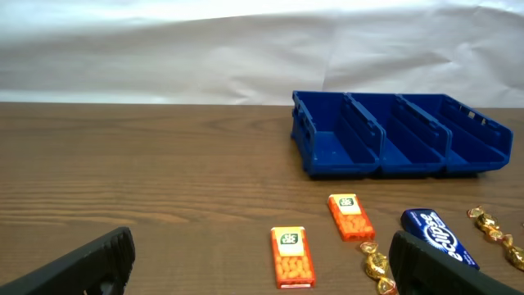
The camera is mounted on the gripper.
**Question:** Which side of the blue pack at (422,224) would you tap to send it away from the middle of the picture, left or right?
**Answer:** left

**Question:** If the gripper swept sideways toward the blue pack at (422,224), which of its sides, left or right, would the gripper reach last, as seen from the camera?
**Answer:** right

